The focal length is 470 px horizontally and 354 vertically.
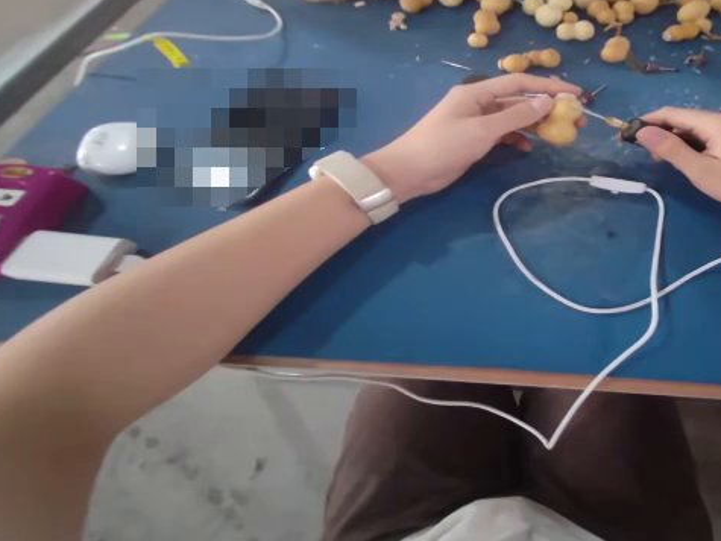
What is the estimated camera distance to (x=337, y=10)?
48.3 centimetres

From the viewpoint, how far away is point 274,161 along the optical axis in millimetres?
405

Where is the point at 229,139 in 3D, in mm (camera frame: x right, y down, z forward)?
(-106, -145, 425)

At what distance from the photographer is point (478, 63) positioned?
418 millimetres

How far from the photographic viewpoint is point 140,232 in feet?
1.328

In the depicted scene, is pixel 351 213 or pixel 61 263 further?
pixel 61 263

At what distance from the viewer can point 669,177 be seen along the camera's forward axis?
0.323 meters

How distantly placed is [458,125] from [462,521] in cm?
46.2

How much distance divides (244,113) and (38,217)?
0.554 feet

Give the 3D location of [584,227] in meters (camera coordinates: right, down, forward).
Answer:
(0.162, -0.038, 0.324)

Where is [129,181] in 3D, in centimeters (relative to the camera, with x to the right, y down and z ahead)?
(-17.0, -9.5, 42.7)

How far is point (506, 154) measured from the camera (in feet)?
1.184

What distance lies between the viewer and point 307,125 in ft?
1.366

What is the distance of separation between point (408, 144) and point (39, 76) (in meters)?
0.454

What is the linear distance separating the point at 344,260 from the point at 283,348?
0.079 metres

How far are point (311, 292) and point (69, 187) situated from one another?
20.1cm

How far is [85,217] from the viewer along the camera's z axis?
0.421 meters

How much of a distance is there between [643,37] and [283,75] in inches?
14.66

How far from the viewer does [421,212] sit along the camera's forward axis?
0.358 metres
